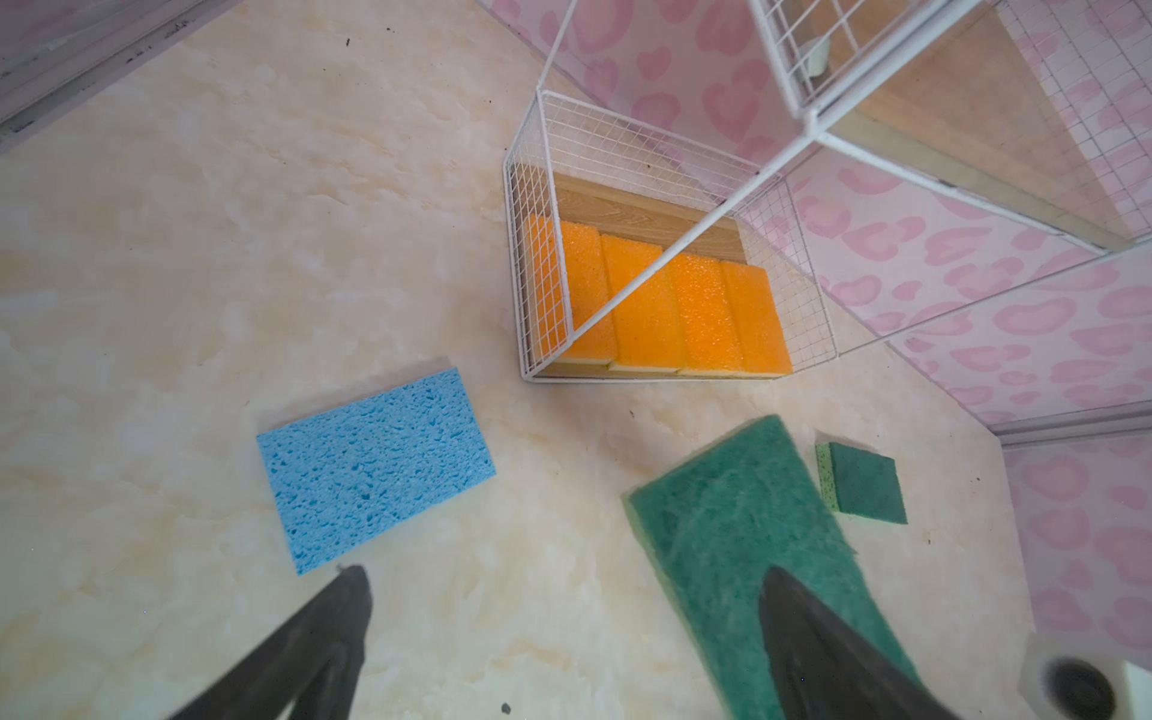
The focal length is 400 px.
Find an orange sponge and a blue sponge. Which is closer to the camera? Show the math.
Orange sponge: at (746, 278), depth ≈ 43.6 cm
Blue sponge: at (378, 458), depth ≈ 24.7 cm
Compare the depths: 24.7 < 43.6
Answer: blue sponge
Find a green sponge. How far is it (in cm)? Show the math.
Location: (858, 473)
Edge pixels: (855, 514), (868, 451)
Apparent size = √((868 − 855)² + (514 − 451)²) = 64 px
Physical size ≈ 7.4 cm
Distance from the camera = focal length × physical size / apparent size = 400 × 7.4 / 64 = 46.2 cm
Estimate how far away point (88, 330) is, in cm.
21.8
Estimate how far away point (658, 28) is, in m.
0.427
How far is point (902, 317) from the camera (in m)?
0.599
